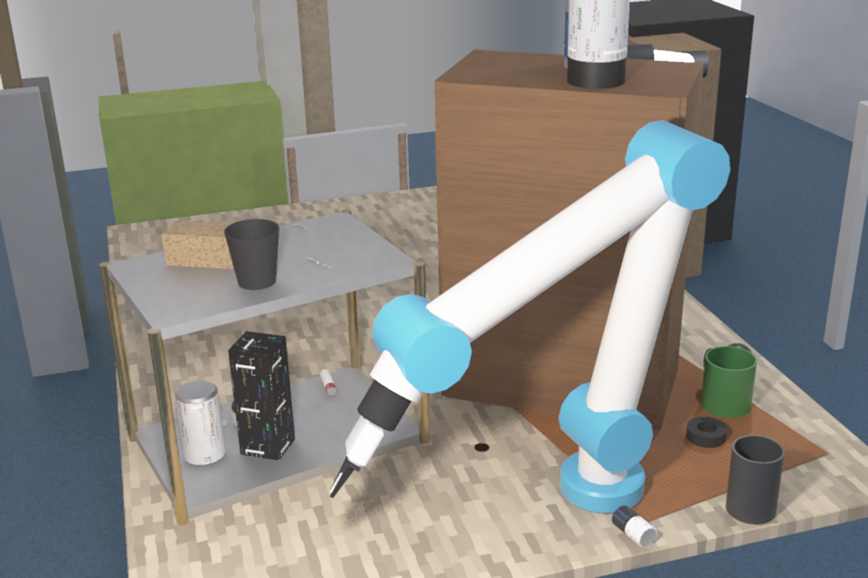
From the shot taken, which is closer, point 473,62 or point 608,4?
point 608,4

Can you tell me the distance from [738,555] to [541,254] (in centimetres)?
182.4

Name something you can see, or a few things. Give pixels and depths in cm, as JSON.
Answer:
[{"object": "can", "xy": [200, 423], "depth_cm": 169.4}, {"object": "cup", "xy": [253, 252], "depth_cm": 156.8}]

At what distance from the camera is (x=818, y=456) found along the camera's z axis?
1743mm

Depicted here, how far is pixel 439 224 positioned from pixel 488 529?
501mm

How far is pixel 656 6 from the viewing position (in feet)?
15.205

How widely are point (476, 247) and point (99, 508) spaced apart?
189.6cm

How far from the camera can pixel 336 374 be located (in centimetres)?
198.3

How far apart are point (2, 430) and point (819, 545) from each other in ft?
8.345

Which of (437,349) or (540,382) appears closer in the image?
(437,349)

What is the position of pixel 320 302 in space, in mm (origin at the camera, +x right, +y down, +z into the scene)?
(-236, 29, 2287)

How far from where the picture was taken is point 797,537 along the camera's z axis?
9.883 ft

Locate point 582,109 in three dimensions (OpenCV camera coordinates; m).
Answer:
(0.221, -0.266, 1.632)

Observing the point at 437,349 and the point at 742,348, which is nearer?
the point at 437,349

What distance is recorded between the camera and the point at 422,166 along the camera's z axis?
584.9 cm

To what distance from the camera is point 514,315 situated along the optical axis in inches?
71.51

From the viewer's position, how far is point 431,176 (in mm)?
5706

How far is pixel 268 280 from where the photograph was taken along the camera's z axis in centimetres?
160.5
